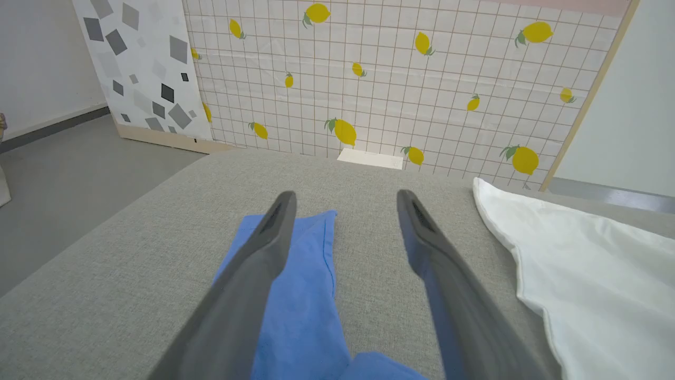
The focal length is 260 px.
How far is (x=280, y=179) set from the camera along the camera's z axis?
0.371 meters

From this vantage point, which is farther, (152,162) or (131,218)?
(152,162)

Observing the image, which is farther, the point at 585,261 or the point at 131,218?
the point at 131,218

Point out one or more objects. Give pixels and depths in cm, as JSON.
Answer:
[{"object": "lemon-patterned grid wall", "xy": [396, 78], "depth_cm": 79.2}, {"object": "blue sleeve", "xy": [300, 295], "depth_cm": 20.3}]

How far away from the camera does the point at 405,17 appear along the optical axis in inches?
27.74

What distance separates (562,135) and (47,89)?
223.8 centimetres

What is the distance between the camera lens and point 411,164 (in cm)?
92.4

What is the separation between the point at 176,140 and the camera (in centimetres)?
117.8

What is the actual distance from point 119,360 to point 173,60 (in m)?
1.074

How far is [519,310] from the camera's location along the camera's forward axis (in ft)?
0.667

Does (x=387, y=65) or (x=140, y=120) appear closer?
(x=387, y=65)

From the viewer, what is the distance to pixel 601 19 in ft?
1.945

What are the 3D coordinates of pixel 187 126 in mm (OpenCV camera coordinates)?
(-641, -234, 1114)

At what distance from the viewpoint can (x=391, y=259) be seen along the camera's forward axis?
0.804 ft

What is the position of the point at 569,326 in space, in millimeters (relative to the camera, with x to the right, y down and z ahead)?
(181, 114, 189)

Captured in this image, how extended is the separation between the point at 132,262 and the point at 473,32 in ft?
2.825

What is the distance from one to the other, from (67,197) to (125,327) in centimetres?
107.4

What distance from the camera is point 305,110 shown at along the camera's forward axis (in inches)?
36.47
